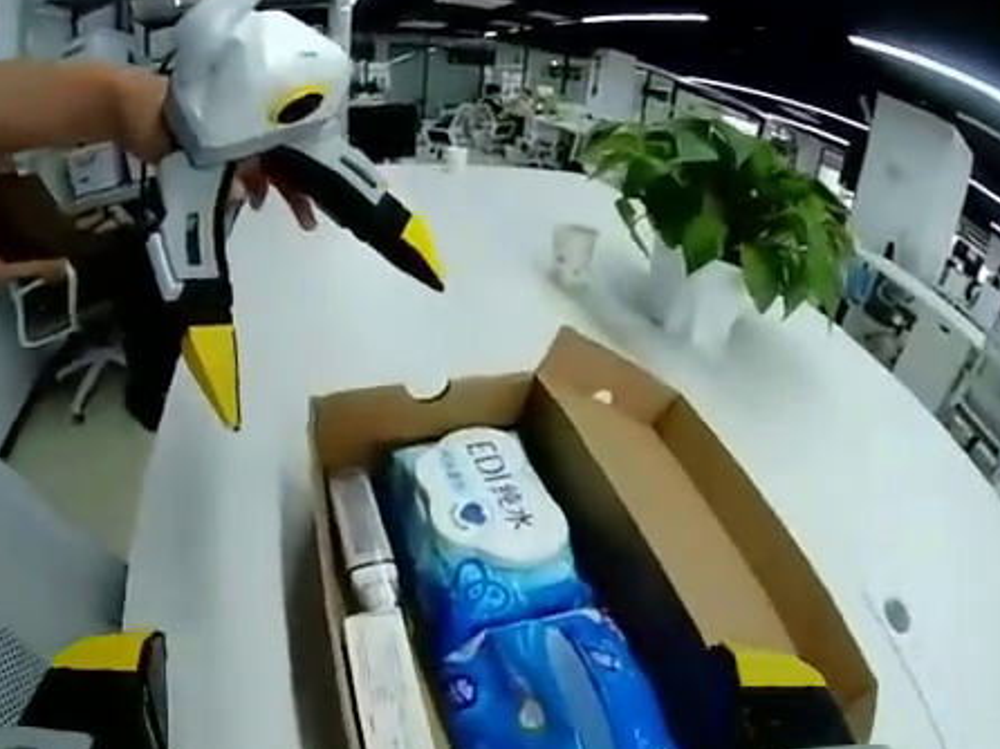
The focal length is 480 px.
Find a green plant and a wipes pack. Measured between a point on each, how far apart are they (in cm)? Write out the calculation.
Green plant: at (718, 193), depth: about 41.6 cm
Wipes pack: at (480, 521), depth: about 25.1 cm
Difference in the image plane: about 42.7 cm
Depth difference = 41.6 - 25.1 = 16.5 cm
Distance = sqrt(difference in the image plane^2 + depth difference^2) = sqrt(42.7^2 + 16.5^2) = 45.8 cm
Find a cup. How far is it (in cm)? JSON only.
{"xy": [575, 241], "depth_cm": 63.8}
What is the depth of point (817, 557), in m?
0.305
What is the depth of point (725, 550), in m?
0.293
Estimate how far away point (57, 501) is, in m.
1.198
